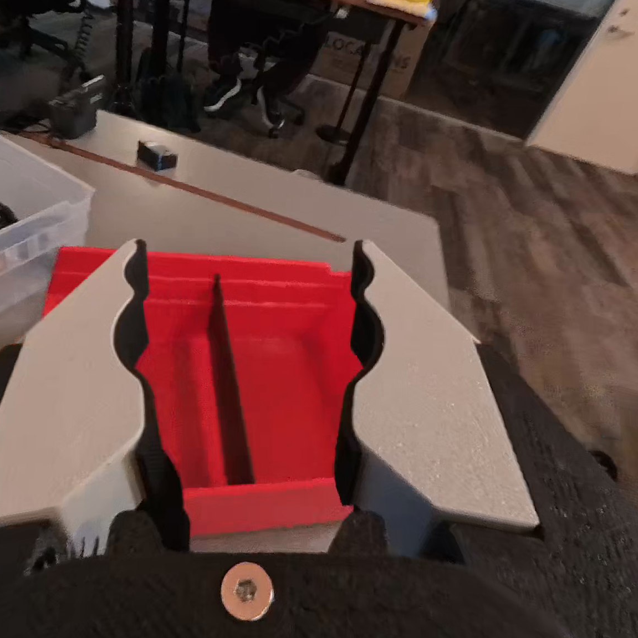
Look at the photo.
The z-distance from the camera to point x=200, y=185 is 0.663 m.
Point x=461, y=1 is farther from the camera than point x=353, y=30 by 1.746 m.
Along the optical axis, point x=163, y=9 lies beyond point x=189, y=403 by 1.430 m.
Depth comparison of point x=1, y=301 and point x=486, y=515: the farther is point x=1, y=301.
